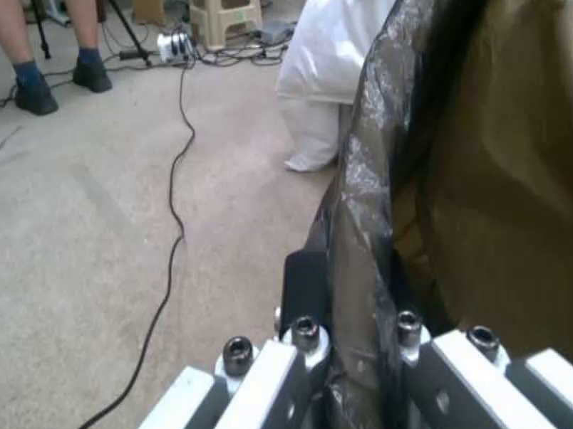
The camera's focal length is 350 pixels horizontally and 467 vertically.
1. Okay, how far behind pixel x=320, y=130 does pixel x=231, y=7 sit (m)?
Roughly 1.12m
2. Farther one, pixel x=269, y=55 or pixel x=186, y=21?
Pixel x=186, y=21
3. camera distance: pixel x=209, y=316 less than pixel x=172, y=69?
Yes
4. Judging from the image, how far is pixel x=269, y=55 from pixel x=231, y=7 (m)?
Roughly 0.41m
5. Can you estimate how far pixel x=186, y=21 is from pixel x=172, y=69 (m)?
Roughly 0.82m
